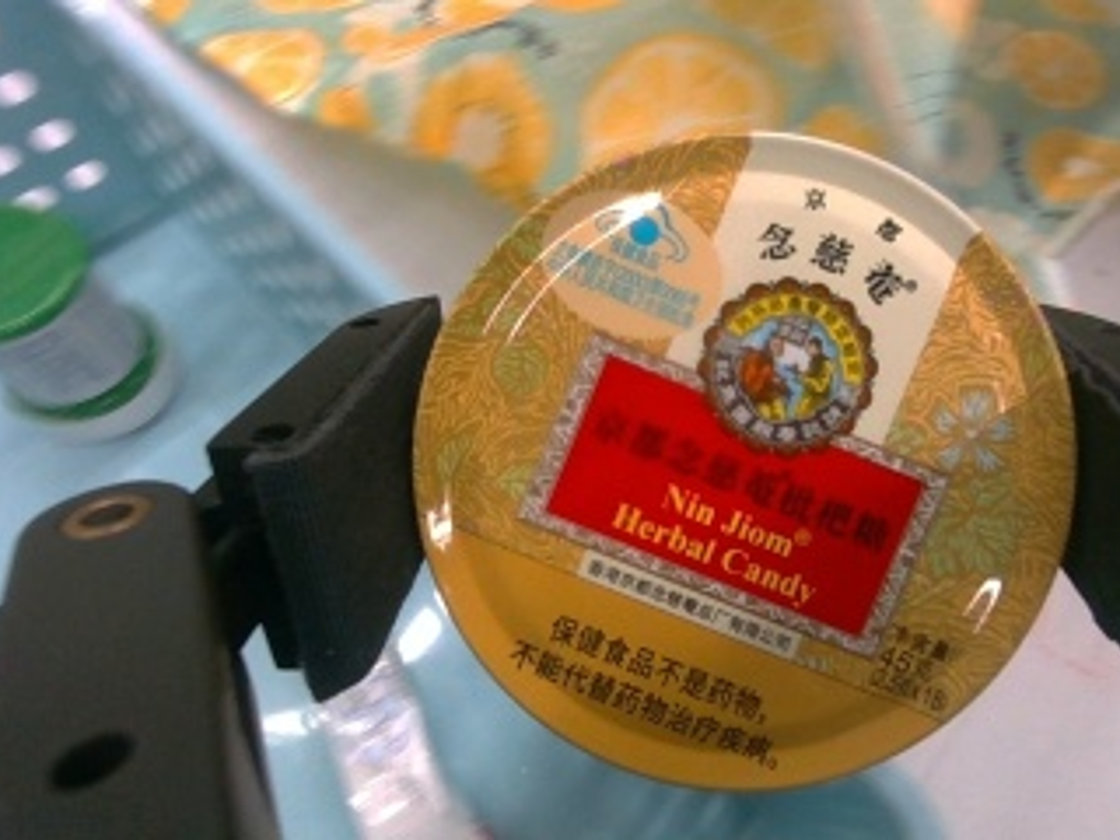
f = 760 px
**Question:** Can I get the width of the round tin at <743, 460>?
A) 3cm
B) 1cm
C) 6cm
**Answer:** C

